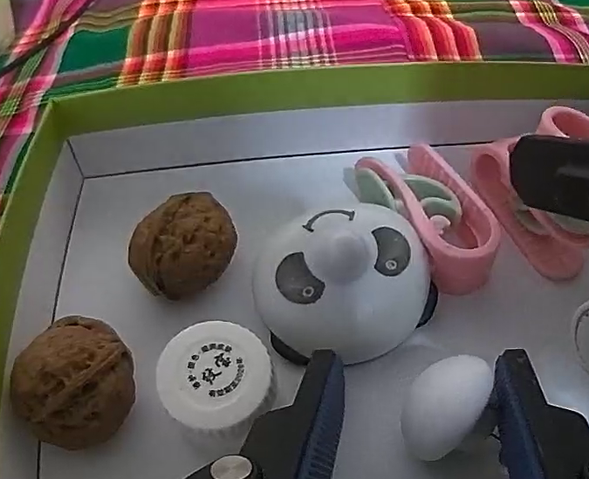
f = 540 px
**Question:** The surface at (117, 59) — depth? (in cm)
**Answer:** 23.0

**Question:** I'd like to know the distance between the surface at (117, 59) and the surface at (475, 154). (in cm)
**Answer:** 16.6

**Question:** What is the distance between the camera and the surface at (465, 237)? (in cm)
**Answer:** 14.0

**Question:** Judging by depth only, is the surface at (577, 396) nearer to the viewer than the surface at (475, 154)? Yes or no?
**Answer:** Yes

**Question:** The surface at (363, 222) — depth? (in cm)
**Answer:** 13.3

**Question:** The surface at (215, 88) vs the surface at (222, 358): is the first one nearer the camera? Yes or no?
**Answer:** No

